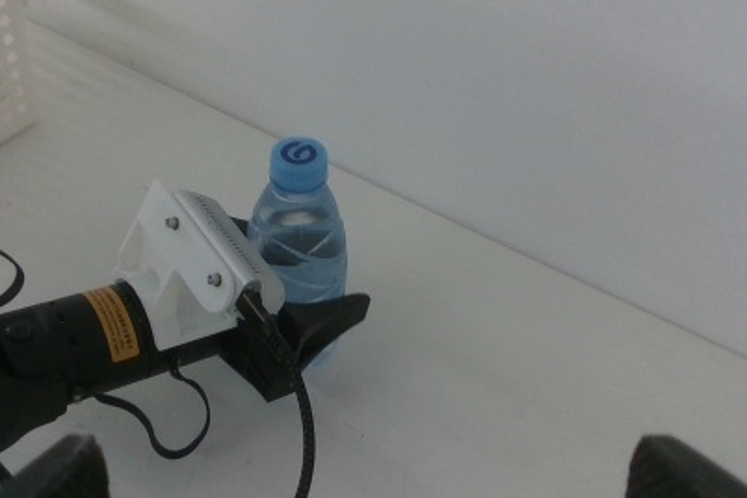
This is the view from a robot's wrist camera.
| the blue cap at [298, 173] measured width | 2.8 cm |
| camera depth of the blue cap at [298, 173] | 43.2 cm |
